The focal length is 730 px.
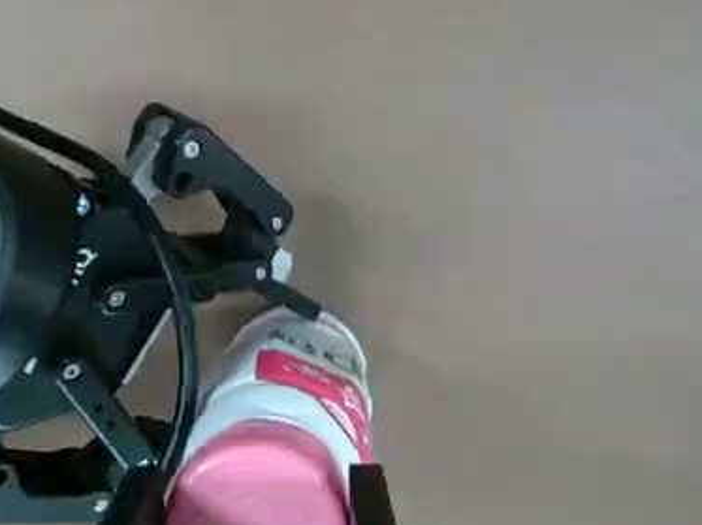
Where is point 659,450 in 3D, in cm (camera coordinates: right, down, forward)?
(14.7, 9.0, 36.3)

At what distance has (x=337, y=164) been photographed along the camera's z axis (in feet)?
1.121

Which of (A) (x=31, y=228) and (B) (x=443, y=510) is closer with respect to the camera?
(A) (x=31, y=228)

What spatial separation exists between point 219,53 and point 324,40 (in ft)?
0.163

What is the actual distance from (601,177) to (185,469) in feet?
0.857

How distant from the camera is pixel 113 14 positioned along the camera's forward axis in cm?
33.0

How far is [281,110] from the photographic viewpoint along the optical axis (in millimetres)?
338

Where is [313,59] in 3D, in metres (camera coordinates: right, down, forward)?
(-0.018, -0.095, 0.337)

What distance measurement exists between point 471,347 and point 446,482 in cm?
6.7

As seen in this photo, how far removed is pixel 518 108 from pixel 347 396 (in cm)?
18.7

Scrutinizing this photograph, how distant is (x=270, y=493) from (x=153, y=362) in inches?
7.90

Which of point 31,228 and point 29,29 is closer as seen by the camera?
point 31,228

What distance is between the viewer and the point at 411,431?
35.5cm

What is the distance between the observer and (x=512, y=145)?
346 mm

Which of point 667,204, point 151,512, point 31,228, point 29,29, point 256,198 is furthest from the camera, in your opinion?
point 667,204

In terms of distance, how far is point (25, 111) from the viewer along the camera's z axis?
0.331m

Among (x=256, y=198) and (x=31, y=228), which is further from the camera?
(x=256, y=198)

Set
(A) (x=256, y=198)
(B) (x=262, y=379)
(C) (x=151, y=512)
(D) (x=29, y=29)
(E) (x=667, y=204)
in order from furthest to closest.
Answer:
(E) (x=667, y=204) > (D) (x=29, y=29) > (A) (x=256, y=198) > (B) (x=262, y=379) > (C) (x=151, y=512)

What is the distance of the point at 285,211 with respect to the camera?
251 millimetres

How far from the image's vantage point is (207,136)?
0.220 m

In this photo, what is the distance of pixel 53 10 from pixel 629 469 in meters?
0.351

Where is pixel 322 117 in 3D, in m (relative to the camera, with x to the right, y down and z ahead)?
(-0.014, -0.068, 0.339)

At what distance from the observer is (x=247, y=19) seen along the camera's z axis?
13.13 inches
